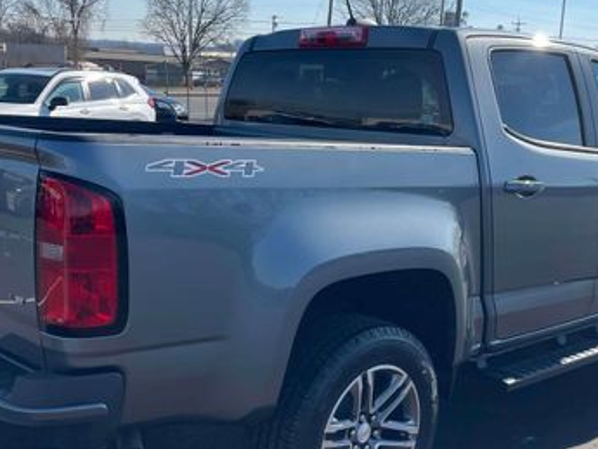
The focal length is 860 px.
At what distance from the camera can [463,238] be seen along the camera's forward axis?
11.7 ft

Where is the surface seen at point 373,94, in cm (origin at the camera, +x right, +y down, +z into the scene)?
(36, -62, 411)

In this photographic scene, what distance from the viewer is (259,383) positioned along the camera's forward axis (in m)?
2.89

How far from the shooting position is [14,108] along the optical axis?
36.7ft

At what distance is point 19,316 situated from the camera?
2651 millimetres

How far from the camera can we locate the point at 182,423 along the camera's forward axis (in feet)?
9.35

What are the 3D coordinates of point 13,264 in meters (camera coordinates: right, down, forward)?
(-0.88, 0.12, 2.64)

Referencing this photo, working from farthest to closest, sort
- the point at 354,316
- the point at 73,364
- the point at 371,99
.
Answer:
the point at 371,99
the point at 354,316
the point at 73,364

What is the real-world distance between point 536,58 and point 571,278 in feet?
3.63

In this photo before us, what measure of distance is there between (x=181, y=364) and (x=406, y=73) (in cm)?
194

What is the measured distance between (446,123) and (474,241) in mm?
550

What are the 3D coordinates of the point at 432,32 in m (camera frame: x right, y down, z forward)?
(0.61, -0.87, 3.92)

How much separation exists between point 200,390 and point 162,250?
0.51 m

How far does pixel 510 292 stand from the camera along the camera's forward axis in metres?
3.92

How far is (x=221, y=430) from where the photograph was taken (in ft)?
14.7

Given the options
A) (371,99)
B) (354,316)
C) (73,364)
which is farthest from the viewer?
(371,99)

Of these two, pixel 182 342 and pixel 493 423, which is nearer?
pixel 182 342

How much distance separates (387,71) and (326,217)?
4.30ft

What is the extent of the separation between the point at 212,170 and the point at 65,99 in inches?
406

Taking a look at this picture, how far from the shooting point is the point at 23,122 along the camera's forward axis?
3900mm

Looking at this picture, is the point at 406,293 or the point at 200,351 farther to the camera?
the point at 406,293

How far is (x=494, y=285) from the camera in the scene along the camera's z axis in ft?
12.5

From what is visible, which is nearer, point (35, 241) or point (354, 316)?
point (35, 241)
